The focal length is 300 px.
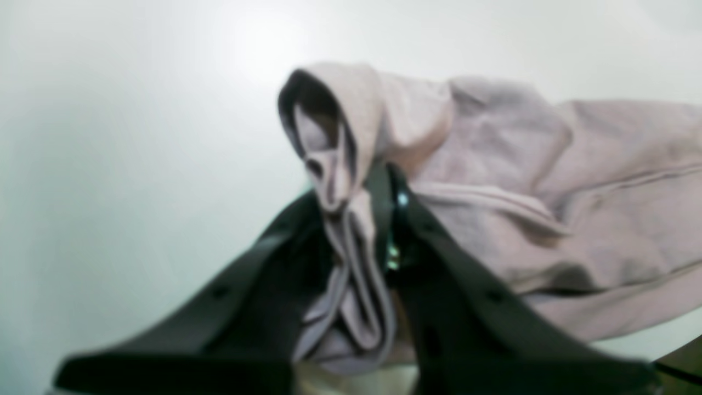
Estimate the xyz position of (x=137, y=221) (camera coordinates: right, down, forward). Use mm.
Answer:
(-98, 10, 133)

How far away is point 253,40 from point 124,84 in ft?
0.20

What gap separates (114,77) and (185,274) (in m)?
0.09

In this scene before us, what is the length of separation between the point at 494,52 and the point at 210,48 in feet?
0.49

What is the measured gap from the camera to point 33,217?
12.4cm

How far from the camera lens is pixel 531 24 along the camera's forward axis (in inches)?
6.71

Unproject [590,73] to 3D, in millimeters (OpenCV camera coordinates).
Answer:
(145, -79, 183)

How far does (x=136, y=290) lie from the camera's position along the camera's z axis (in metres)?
0.13

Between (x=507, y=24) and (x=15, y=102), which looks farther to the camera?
(x=507, y=24)

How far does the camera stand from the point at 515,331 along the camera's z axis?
55 millimetres

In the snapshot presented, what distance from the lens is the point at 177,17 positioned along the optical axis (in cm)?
13.2

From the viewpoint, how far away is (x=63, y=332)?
12.9 centimetres

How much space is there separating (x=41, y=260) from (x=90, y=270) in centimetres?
1.9

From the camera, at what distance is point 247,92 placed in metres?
0.14

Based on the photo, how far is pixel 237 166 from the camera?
0.460 ft

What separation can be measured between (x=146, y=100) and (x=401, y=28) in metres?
0.13

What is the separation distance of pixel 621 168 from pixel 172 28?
0.793 feet

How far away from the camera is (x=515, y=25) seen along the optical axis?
168 millimetres

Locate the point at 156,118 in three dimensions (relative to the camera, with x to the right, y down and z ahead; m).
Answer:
(-0.090, -0.037, 0.132)
